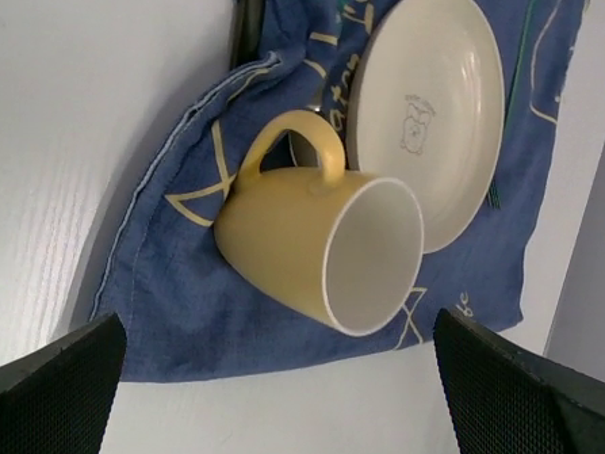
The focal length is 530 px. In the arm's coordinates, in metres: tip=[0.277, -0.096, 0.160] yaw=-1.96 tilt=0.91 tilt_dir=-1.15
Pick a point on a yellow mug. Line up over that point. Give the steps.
Yellow mug: at (328, 237)
Going straight down, the gripper lands at: (75, 230)
Gap right in the picture ≈ 0.074 m
Gap up in the picture ≈ 0.001 m
Picture right, in the arm's axes = (cos(yaw), sin(yaw)) = (cos(-1.96), sin(-1.96)) = (-0.379, -0.925)
Picture up, in the arm's axes = (-sin(yaw), cos(yaw)) = (0.925, -0.379)
Move = gap right × picture right + gap up × picture up = 0.074 × (-0.379, -0.925) + 0.001 × (0.925, -0.379) = (-0.027, -0.069) m
Goal = tip + move = (0.277, -0.096) + (-0.027, -0.069) = (0.250, -0.165) m
Distance to move = √((-0.027)² + (-0.069)²) = 0.074 m
Already lined up (within 0.02 m)? 0.074 ≥ 0.02, so no
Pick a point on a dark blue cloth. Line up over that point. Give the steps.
Dark blue cloth: at (195, 320)
Going straight down, the gripper lands at: (75, 230)
Gap right in the picture ≈ 0.061 m
Gap up in the picture ≈ -0.062 m
Picture right, in the arm's axes = (cos(yaw), sin(yaw)) = (cos(-1.96), sin(-1.96)) = (-0.379, -0.925)
Picture up, in the arm's axes = (-sin(yaw), cos(yaw)) = (0.925, -0.379)
Move = gap right × picture right + gap up × picture up = 0.061 × (-0.379, -0.925) + (-0.062) × (0.925, -0.379) = (-0.080, -0.033) m
Goal = tip + move = (0.277, -0.096) + (-0.080, -0.033) = (0.197, -0.129) m
Distance to move = √((-0.080)² + (-0.033)²) = 0.087 m
Already lined up (within 0.02 m)? 0.087 ≥ 0.02, so no
